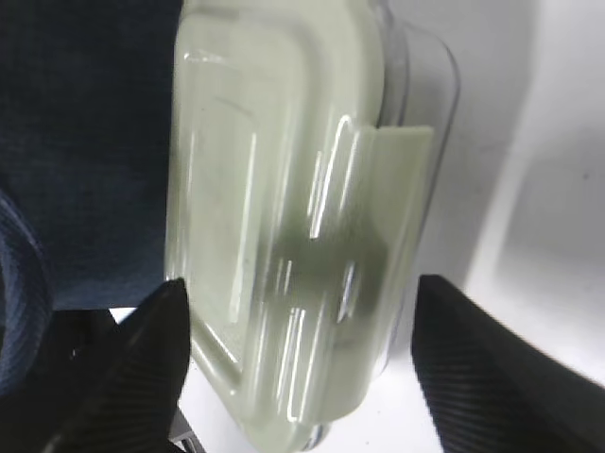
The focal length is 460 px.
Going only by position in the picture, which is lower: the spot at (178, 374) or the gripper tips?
The spot at (178, 374)
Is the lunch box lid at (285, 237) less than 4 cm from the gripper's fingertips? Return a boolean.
True
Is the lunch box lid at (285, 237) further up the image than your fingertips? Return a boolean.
True
